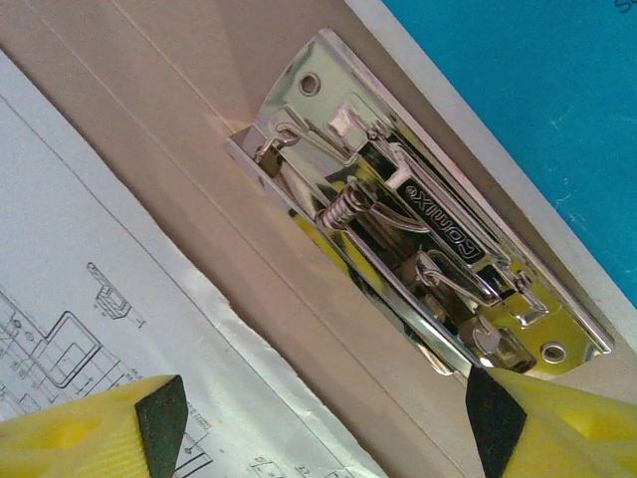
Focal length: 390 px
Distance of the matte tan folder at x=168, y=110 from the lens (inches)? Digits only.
4.1
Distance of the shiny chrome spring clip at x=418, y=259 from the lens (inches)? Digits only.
3.7
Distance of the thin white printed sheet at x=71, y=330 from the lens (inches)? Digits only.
6.1
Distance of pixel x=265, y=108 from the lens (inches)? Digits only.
3.7
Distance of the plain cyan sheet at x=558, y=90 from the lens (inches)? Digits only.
2.9
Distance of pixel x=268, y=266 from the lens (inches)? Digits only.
4.4
